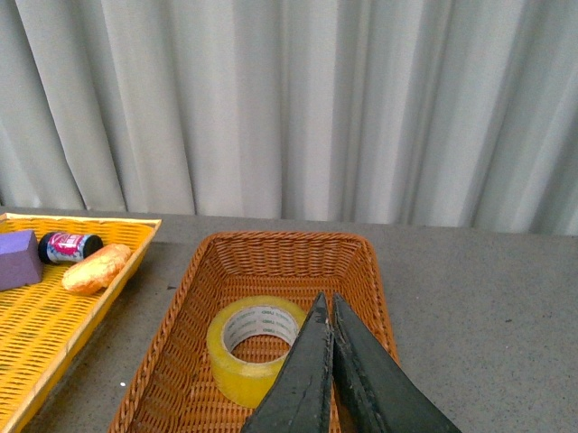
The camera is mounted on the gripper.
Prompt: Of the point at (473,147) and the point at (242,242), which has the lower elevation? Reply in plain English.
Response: It's the point at (242,242).

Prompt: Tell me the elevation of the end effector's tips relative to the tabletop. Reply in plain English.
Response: The drop is 27.7 cm.

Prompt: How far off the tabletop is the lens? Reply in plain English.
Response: It's 34.6 cm up.

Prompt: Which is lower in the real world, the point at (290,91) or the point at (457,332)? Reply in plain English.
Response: It's the point at (457,332).

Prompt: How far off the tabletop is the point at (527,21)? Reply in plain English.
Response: Its height is 34.3 cm.

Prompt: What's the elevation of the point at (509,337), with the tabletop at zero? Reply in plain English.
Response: It's 0.0 cm up.

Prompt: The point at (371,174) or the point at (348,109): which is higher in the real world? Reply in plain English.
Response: It's the point at (348,109).

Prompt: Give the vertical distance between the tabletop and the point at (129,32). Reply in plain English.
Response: It's 32.7 cm up.

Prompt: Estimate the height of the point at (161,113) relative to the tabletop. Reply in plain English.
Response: Its height is 20.6 cm.

